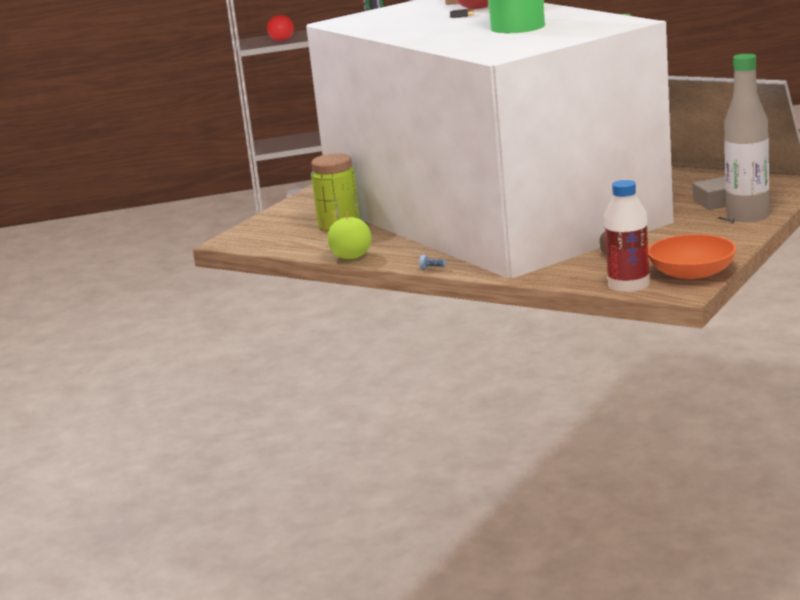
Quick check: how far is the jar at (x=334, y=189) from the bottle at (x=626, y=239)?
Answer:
0.5 meters.
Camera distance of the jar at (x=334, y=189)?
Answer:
2.3 meters.
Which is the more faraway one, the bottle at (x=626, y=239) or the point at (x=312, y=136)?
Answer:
The point at (x=312, y=136).
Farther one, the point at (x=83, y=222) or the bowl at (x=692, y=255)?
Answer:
The point at (x=83, y=222).
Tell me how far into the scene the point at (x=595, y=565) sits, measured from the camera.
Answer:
2.5 meters.
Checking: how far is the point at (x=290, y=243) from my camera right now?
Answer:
2.3 meters.
